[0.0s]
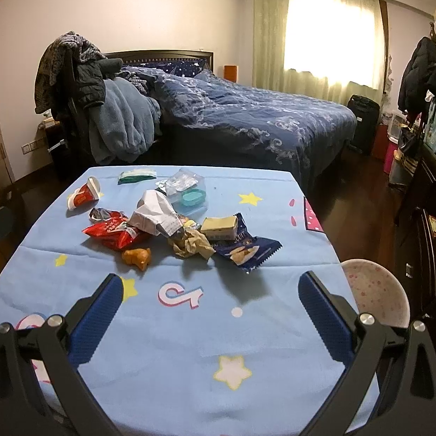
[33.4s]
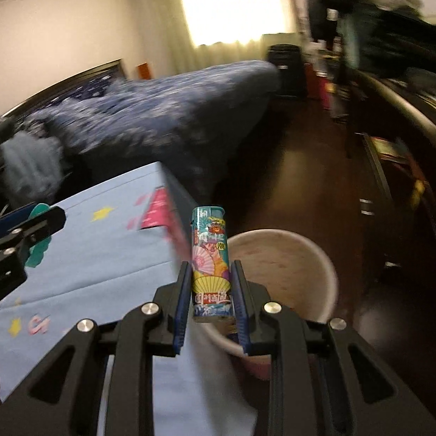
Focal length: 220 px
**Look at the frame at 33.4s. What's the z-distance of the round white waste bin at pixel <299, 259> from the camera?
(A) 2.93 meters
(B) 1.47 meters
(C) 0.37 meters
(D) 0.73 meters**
(C) 0.37 meters

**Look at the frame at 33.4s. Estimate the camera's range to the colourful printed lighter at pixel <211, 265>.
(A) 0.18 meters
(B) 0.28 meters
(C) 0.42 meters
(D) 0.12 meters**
(D) 0.12 meters

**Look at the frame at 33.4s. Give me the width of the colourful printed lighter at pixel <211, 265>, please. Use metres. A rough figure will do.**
0.02 meters

